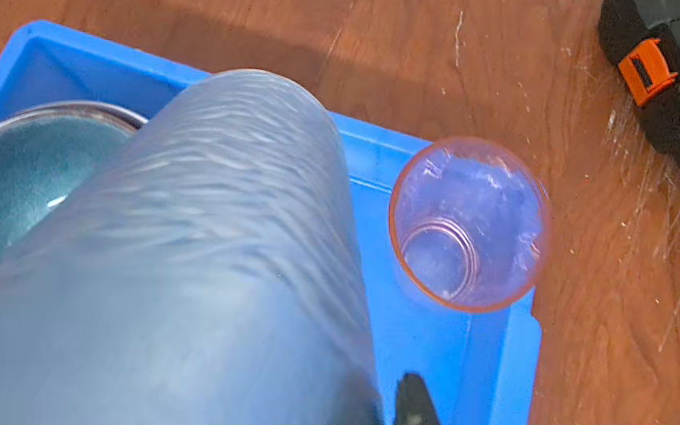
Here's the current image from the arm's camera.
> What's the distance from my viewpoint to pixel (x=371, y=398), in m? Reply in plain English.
Maybe 0.086 meters.
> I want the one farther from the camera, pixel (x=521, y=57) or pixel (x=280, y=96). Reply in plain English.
Pixel (x=521, y=57) is the more distant one.
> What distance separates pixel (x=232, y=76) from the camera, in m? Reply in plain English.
Somewhere near 0.167 meters.
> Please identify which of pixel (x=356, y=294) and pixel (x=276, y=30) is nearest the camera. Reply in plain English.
Pixel (x=356, y=294) is in front.
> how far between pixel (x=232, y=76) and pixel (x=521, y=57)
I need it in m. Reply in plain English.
Roughly 0.351 meters.
